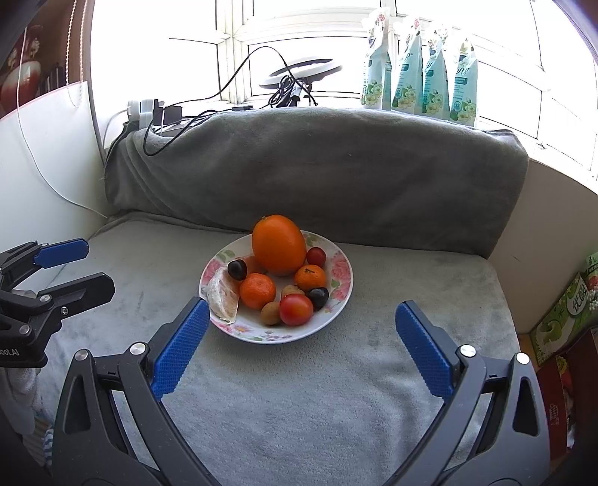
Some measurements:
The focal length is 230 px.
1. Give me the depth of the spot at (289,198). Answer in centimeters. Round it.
32 cm
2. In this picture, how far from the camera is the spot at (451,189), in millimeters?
253 mm
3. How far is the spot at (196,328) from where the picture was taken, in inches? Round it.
4 in
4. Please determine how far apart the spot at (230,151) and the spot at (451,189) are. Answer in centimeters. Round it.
30 cm
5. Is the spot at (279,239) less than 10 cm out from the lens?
No
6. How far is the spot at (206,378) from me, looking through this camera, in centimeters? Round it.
18 cm
